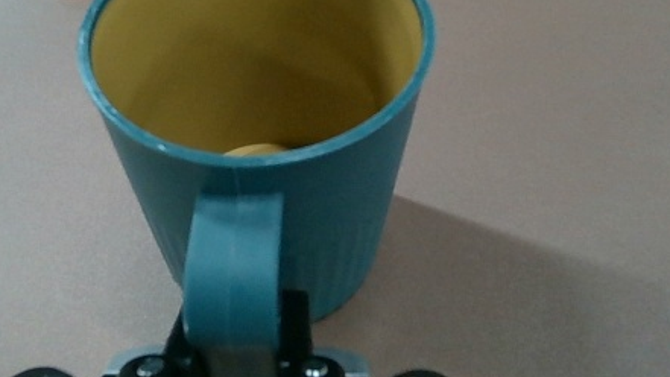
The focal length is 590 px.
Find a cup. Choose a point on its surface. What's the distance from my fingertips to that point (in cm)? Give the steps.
Where the fingertips would meet: pixel (245, 348), depth: about 16.4 cm
Cup: pixel (255, 57), depth: about 19.5 cm
Forward = object depth - fingertip depth = 19.5 - 16.4 = 3.1 cm
Right of the fingertips: about 0.1 cm
Down from the fingertips: about -8.5 cm
Straight-line distance = sqrt(forward^2 + right^2 + down^2) = sqrt(3.1^2 + 0.1^2 + (-8.5)^2) = 9.0 cm
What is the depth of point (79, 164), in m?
0.294
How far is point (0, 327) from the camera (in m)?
0.234
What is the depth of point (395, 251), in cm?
19.9
